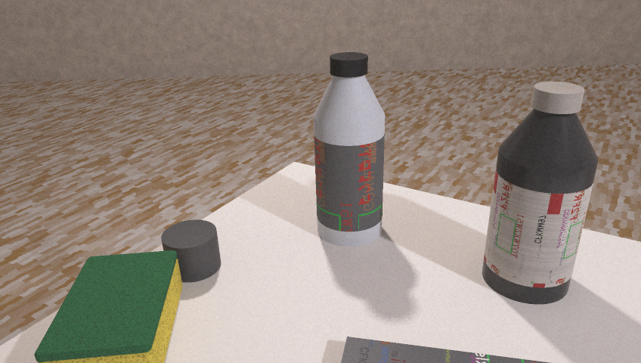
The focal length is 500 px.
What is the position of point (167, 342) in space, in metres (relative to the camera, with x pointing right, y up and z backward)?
(-0.101, -0.106, -0.332)

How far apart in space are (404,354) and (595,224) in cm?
158.7

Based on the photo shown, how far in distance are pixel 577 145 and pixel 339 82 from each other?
174 mm

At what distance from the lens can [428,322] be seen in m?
0.350

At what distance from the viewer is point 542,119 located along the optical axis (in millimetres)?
325

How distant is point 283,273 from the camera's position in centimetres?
40.6

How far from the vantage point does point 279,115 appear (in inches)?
108.61

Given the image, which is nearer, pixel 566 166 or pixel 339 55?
pixel 566 166

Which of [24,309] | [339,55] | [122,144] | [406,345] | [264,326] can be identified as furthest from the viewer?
[122,144]

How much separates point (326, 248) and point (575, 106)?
223 mm

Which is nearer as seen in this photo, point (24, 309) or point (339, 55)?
point (339, 55)

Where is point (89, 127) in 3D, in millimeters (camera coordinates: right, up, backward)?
(-1224, 286, -2669)

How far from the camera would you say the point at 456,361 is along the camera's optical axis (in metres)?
0.301

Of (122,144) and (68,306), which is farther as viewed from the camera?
(122,144)

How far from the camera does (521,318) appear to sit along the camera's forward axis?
350mm

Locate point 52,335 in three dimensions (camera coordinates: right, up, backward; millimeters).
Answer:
(-159, -92, -300)

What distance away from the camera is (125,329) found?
0.303 m

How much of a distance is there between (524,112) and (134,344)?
271.5 centimetres

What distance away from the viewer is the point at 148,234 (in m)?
1.679

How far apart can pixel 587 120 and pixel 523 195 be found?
8.332 ft

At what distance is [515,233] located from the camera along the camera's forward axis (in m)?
0.348

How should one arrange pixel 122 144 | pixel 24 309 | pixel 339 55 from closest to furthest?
1. pixel 339 55
2. pixel 24 309
3. pixel 122 144

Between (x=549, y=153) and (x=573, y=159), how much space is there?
0.049 feet
